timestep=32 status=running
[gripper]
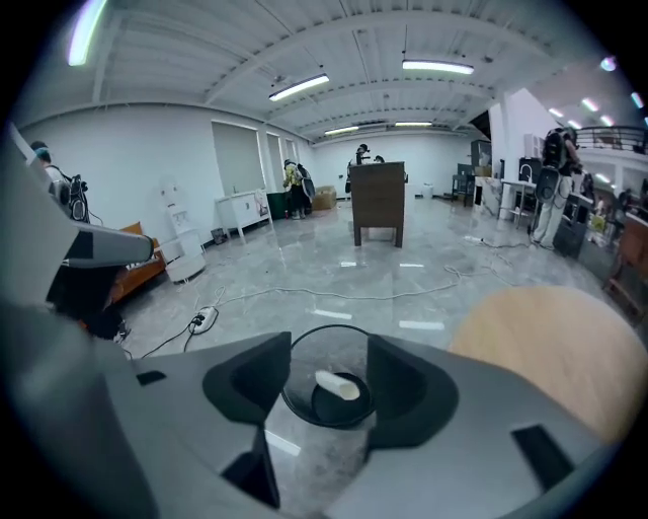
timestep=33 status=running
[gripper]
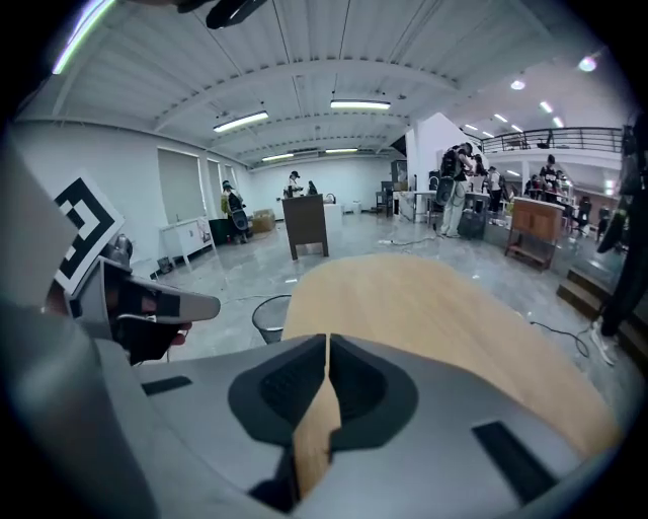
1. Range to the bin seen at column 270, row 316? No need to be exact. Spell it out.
Seventy centimetres.
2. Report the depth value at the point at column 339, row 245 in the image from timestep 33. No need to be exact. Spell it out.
Two hundred twenty-one centimetres.
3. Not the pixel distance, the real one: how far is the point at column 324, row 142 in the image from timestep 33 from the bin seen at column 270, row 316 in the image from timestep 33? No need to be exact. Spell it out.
Five hundred sixty-two centimetres.
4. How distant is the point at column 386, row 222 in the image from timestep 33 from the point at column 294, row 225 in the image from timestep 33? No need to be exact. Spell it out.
Two hundred seventy-nine centimetres.
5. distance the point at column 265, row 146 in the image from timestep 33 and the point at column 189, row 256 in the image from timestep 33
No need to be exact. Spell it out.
Four hundred fifteen centimetres.
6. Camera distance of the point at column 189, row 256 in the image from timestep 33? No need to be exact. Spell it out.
Two hundred sixty-five centimetres.
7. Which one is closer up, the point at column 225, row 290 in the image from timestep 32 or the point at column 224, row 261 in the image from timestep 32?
The point at column 225, row 290 in the image from timestep 32.
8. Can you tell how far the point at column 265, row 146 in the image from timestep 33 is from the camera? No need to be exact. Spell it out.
Four hundred twenty-one centimetres.
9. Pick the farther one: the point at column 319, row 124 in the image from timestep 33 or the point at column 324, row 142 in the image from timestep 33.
The point at column 324, row 142 in the image from timestep 33.
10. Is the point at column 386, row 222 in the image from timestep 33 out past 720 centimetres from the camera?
No.
